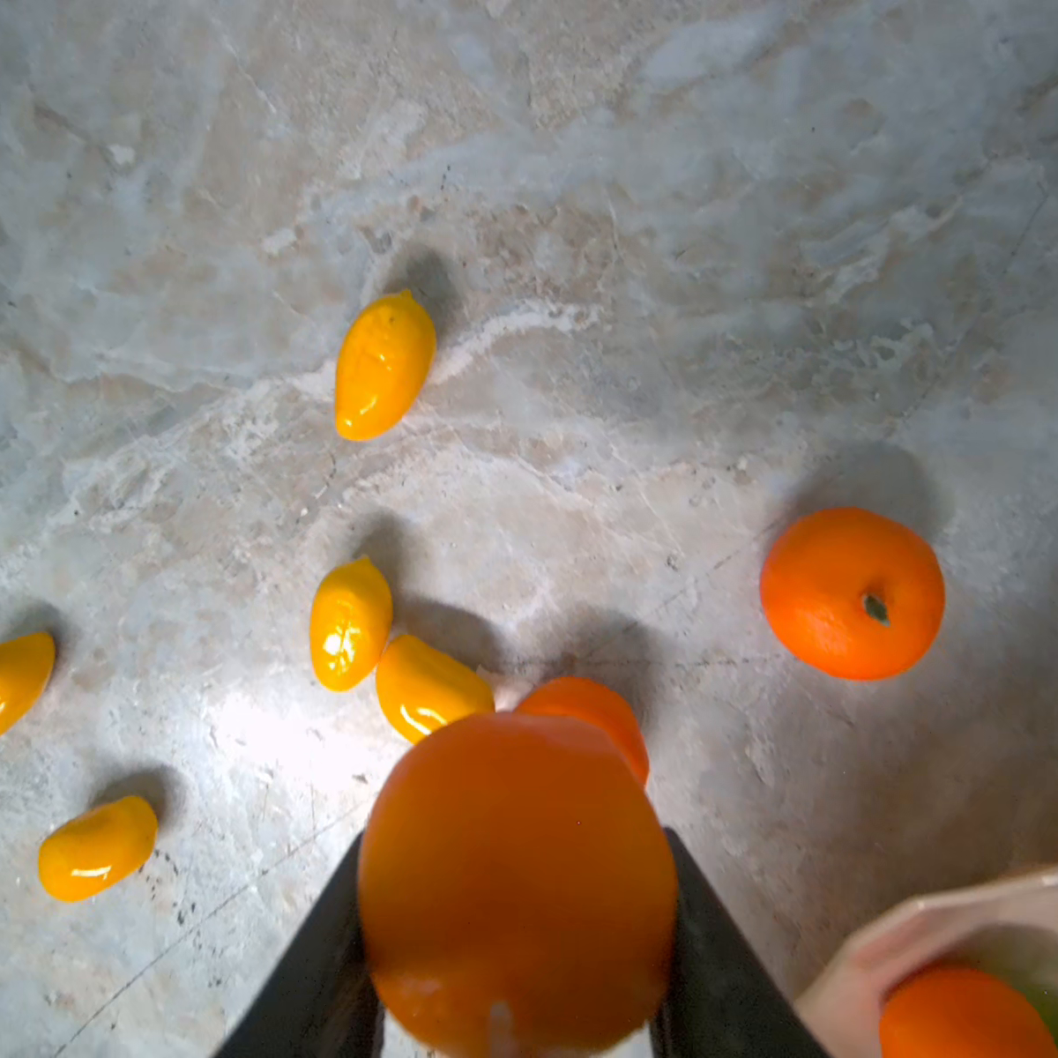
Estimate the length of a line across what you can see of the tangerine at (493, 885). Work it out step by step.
Physical size ≈ 3.8 cm
Endpoints: (358, 885), (676, 885)
Apparent size = 676 - 358 = 318 px
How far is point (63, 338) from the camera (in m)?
0.187
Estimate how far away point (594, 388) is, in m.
0.173
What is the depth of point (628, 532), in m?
0.178
